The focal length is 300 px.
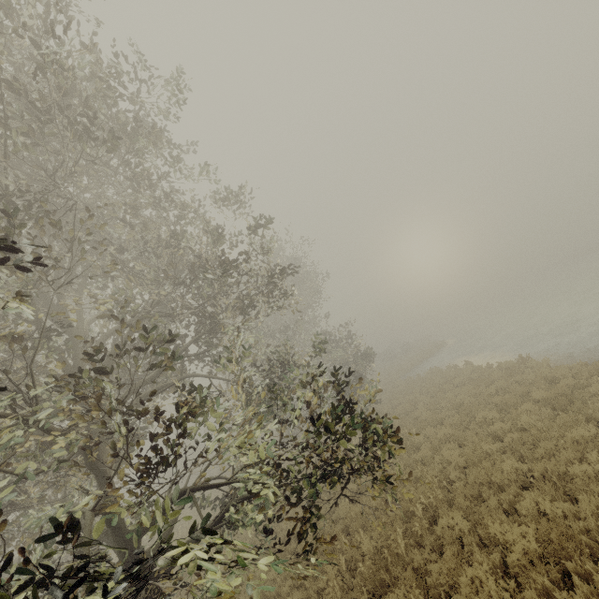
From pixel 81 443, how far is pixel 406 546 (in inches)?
304

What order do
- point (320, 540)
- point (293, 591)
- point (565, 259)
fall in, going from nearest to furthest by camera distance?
point (320, 540) < point (293, 591) < point (565, 259)

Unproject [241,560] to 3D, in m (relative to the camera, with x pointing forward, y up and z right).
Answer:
(2.28, -1.99, -0.45)

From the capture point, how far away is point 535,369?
13742mm

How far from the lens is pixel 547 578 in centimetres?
502

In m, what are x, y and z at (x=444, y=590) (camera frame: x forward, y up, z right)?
(5.96, -5.78, 2.88)

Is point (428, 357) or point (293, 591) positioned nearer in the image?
point (293, 591)

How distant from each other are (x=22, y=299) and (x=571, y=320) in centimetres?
2743

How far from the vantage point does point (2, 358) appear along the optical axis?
6.41 metres

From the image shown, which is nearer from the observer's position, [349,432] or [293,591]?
[349,432]

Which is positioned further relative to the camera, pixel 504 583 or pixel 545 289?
pixel 545 289

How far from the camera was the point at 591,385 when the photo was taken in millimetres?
10281

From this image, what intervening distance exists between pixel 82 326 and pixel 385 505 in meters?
9.98

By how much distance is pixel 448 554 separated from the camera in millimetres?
5918

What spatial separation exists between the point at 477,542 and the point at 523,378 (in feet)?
30.7

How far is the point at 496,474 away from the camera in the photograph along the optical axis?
24.9 ft

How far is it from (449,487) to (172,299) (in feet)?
31.7

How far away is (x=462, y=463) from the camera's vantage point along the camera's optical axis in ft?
30.3

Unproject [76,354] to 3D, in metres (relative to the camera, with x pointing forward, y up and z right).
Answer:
(7.47, -1.37, -5.57)

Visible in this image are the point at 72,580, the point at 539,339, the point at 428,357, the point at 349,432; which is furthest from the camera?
the point at 428,357

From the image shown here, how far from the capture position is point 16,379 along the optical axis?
589 centimetres

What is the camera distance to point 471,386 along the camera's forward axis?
16.0 m

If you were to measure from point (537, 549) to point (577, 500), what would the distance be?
211cm
